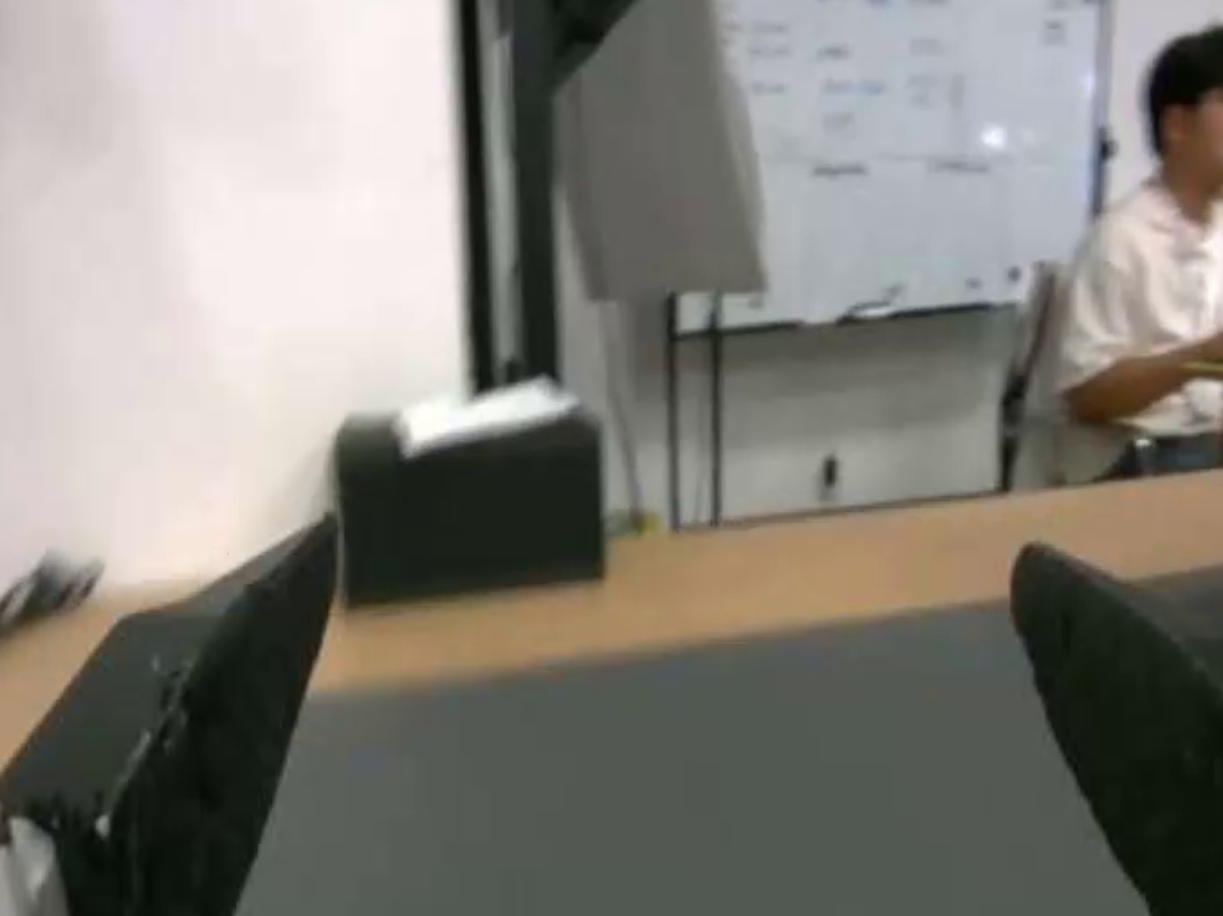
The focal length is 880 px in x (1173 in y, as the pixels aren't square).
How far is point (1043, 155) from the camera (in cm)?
306.3
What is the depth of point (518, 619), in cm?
62.4
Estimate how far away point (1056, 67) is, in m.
3.017
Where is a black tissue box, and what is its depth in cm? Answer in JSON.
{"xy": [493, 512], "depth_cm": 64.0}
